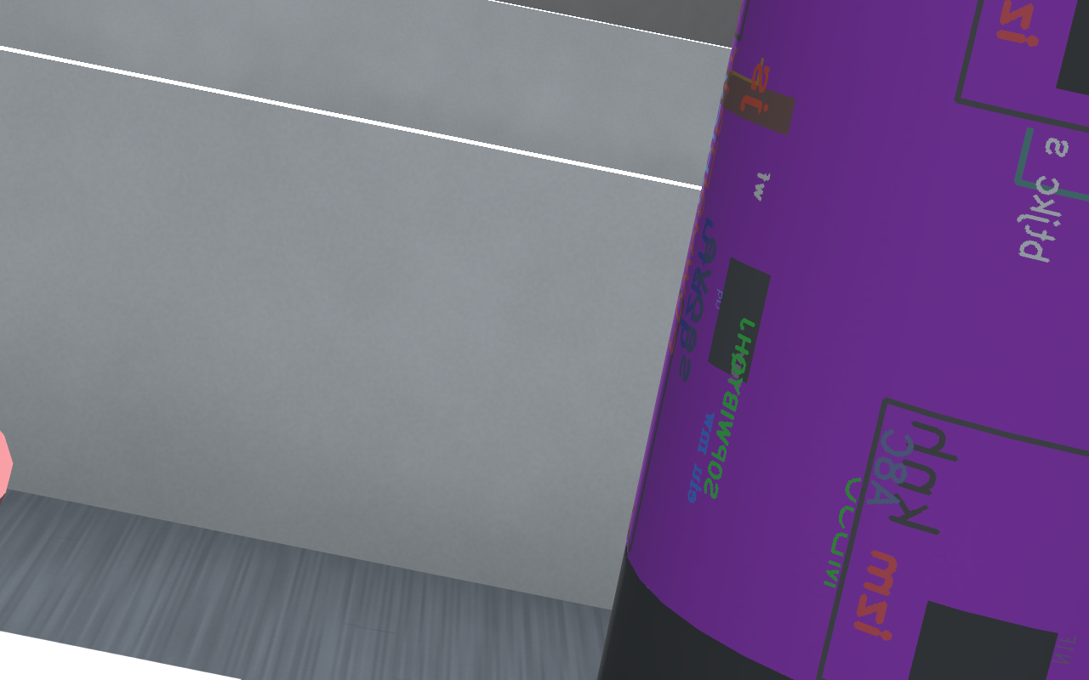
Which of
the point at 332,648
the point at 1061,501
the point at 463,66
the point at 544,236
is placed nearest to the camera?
the point at 1061,501

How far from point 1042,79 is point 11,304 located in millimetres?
202

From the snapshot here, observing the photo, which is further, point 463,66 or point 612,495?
point 463,66

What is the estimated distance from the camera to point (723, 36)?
1.308 metres

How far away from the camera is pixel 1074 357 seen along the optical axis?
0.211 metres

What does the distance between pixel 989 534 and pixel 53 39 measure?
581 millimetres

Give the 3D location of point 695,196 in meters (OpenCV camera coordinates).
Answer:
(0.025, -0.024, 0.343)

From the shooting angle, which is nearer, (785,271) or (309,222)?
(785,271)

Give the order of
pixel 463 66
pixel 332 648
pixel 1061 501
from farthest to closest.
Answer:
pixel 463 66
pixel 332 648
pixel 1061 501

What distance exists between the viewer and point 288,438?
0.355 meters

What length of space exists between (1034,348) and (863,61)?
0.035 meters

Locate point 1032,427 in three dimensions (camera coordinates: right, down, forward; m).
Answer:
(0.050, 0.009, 0.214)

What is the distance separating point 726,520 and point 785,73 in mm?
51

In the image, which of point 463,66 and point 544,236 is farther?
point 463,66

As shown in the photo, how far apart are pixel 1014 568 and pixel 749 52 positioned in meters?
0.067

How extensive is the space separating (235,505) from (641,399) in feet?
0.239

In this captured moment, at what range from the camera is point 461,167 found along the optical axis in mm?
344

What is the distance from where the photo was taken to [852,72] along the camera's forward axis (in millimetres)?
221

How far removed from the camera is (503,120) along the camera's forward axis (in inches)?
29.04

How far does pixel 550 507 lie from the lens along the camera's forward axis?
35.5 centimetres

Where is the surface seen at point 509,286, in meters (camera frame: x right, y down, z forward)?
(-0.006, -0.009, 0.347)

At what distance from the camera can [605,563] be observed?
1.171ft

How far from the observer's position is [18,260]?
350 mm
